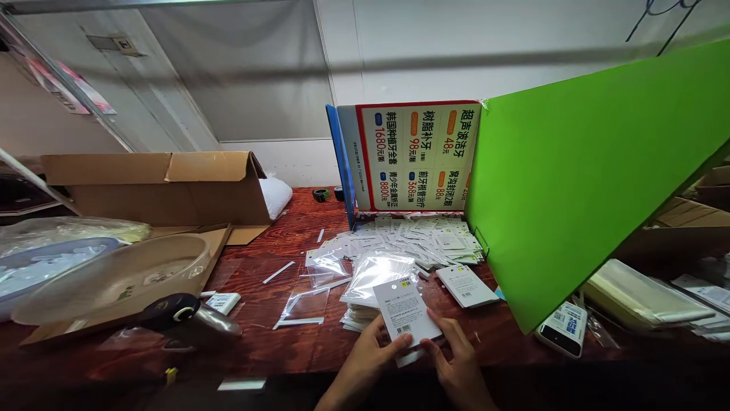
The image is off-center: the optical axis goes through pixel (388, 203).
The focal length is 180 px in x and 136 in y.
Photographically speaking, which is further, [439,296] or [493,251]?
[493,251]

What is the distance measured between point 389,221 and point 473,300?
19.92 inches

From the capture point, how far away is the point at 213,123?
1787 mm

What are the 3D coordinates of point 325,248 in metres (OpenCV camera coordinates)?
(-0.248, 0.235, 0.710)

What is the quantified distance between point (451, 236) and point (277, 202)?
2.984ft

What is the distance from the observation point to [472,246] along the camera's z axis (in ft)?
2.16

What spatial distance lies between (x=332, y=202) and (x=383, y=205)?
1.372 ft

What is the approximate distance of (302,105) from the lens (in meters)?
1.64

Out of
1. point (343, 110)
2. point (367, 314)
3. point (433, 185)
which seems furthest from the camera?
point (433, 185)

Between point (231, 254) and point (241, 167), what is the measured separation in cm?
47.1

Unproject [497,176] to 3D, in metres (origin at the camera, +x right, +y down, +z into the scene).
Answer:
(0.302, -0.101, 0.500)

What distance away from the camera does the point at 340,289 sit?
543 mm

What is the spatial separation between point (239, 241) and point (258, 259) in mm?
211

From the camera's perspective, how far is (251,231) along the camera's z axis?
0.88 m

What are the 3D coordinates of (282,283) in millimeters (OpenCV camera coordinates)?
(-337, 337, 573)

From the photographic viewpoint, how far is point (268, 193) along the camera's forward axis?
1.01m

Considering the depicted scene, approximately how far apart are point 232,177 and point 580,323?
126.9cm

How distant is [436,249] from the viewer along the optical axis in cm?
63.6

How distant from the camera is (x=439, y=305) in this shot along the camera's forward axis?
48.2cm

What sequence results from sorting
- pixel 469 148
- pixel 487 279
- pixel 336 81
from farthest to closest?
pixel 336 81, pixel 469 148, pixel 487 279

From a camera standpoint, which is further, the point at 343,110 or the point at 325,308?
the point at 343,110

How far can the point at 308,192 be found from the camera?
136.3 centimetres

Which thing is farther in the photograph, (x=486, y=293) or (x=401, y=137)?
(x=401, y=137)
